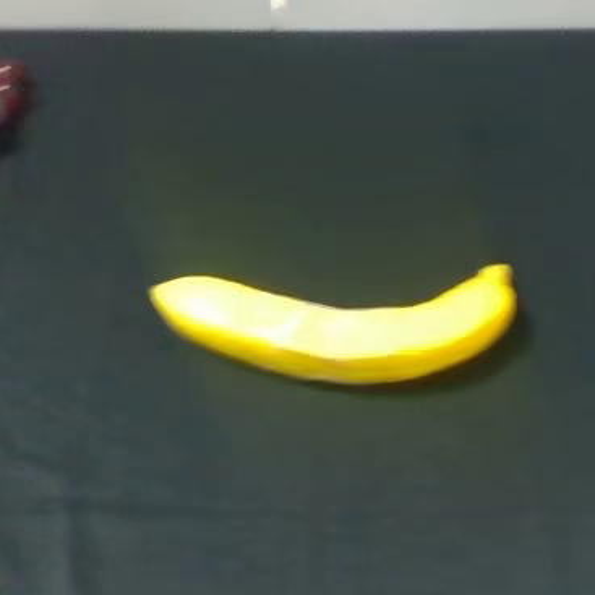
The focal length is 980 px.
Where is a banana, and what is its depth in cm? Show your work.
Pixel: (282, 334)
Opposite edges: (177, 333), (511, 321)
Size in the image = √((511 − 177)² + (333 − 321)²) = 334 px
Actual size ≈ 17.5 cm
Distance from the camera = focal length × actual size / size in the image = 980 × 17.5 / 334 = 51.3 cm
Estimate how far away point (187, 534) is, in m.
0.46
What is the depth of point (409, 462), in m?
0.48
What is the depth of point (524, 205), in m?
0.58
